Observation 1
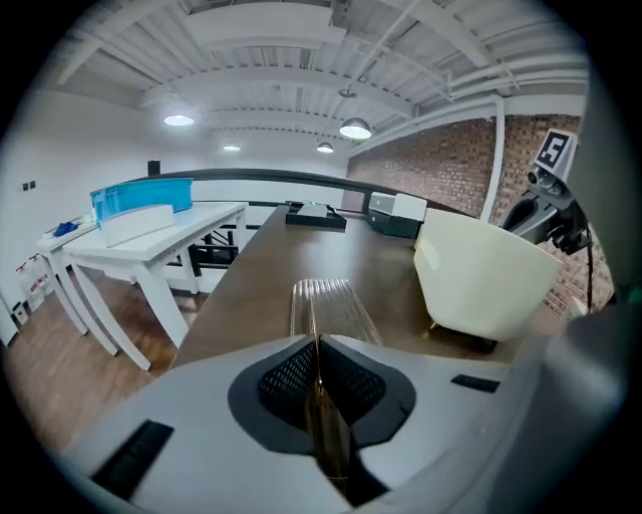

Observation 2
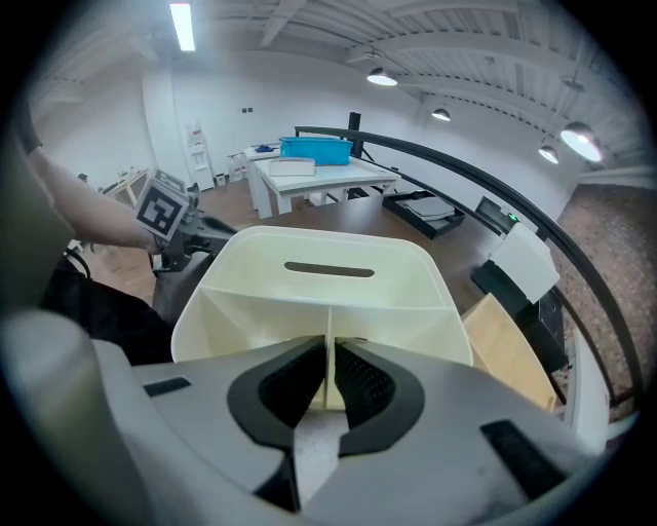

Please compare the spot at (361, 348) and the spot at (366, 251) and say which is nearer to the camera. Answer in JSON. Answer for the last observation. {"estimate": "spot at (361, 348)"}
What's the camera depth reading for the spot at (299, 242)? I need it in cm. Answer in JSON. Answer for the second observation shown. {"estimate_cm": 17.8}
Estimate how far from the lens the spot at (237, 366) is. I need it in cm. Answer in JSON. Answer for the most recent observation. {"estimate_cm": 5.6}
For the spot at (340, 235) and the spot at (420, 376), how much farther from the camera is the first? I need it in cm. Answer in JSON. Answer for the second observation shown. {"estimate_cm": 12.7}
